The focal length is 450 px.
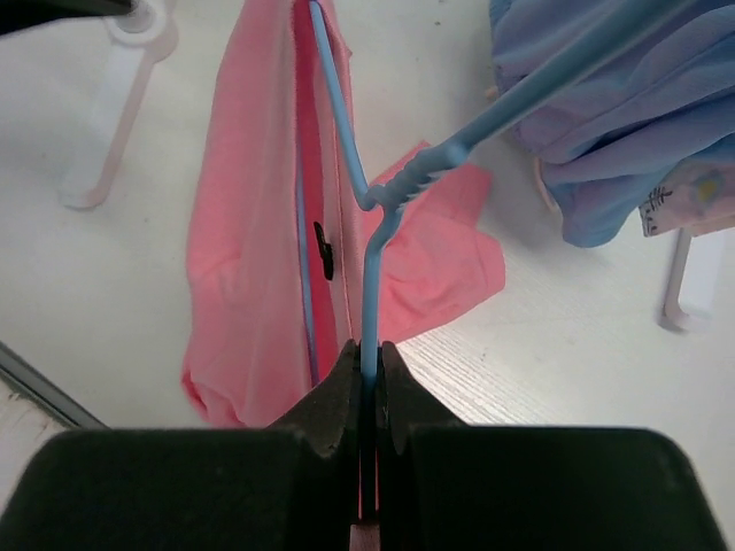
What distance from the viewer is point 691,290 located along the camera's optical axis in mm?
401

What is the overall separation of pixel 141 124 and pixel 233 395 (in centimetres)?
27.1

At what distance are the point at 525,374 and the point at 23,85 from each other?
1.761 feet

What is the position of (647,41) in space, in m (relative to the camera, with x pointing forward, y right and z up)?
(0.204, 0.125, 0.108)

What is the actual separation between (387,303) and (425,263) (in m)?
0.050

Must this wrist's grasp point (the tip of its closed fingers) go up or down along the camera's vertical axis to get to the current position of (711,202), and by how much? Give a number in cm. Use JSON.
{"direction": "up", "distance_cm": 6.6}

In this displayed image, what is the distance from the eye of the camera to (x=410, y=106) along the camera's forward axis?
1.436 ft

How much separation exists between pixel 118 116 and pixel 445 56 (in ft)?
1.031

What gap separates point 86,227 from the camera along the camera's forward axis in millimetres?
402

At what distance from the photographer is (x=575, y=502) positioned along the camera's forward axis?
0.030 m

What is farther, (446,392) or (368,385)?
(446,392)

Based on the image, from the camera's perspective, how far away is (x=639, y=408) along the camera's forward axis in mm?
397

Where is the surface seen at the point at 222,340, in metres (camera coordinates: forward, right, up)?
(0.366, -0.122, -0.050)

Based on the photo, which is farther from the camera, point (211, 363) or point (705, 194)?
point (211, 363)

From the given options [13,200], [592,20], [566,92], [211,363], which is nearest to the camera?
[592,20]

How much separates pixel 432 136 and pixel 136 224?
28.6 cm

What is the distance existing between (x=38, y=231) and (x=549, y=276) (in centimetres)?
46.3

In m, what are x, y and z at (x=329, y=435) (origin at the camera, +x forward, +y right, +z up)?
(0.073, -0.007, -0.026)

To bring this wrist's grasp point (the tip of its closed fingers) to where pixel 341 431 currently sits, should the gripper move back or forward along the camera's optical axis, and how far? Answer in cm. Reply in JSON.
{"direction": "back", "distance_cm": 7.3}

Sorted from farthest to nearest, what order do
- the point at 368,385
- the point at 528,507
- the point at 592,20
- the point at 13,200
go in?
the point at 13,200 > the point at 592,20 > the point at 368,385 > the point at 528,507

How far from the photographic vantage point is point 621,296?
1.357 feet

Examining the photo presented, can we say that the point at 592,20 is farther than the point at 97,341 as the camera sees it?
No

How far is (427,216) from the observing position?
1.348 ft

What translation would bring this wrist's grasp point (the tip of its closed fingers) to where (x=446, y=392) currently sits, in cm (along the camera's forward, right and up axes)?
(24.3, 6.5, -7.5)

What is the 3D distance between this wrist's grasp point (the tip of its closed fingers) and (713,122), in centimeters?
17.7

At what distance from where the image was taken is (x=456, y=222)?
0.415 m

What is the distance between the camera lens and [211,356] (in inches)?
14.41
